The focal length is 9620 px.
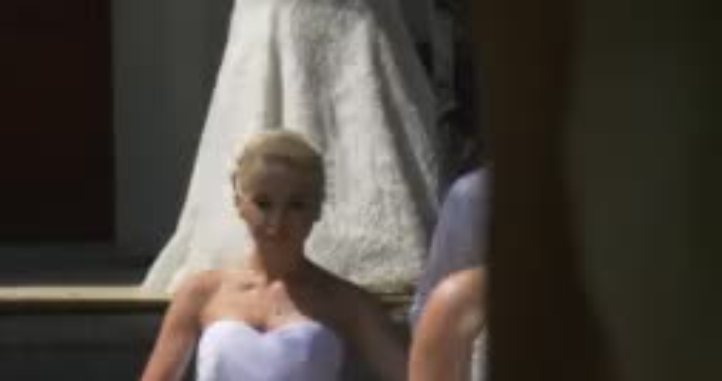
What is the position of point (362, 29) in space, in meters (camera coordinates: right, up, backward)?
(0.00, 0.36, -21.58)

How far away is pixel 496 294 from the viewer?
3613 mm

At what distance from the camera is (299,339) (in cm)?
1737

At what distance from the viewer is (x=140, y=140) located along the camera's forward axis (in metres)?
27.1

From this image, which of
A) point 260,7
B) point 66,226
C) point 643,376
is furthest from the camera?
point 66,226

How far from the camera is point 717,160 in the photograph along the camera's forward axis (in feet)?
11.7

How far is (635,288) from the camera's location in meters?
3.58

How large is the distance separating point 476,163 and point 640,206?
49.3 feet

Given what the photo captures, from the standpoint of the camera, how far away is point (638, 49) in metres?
3.57

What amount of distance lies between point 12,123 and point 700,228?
987 inches

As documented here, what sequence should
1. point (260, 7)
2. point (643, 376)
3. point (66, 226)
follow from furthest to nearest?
point (66, 226) → point (260, 7) → point (643, 376)

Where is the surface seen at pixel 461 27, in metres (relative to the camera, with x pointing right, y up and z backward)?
(0.20, 0.33, -19.23)

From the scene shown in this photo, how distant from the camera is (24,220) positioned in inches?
1116

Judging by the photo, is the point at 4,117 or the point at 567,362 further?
the point at 4,117

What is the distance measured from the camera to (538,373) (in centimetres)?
358

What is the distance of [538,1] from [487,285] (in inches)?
4.3

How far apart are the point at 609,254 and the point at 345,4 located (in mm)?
18056

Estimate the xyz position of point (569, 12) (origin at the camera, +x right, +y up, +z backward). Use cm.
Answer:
(8, 7, -360)

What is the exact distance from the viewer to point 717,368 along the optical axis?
357 centimetres

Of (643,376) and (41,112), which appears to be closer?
(643,376)

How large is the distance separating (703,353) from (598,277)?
5cm

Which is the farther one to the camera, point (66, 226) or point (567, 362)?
point (66, 226)

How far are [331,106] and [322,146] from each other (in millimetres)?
102
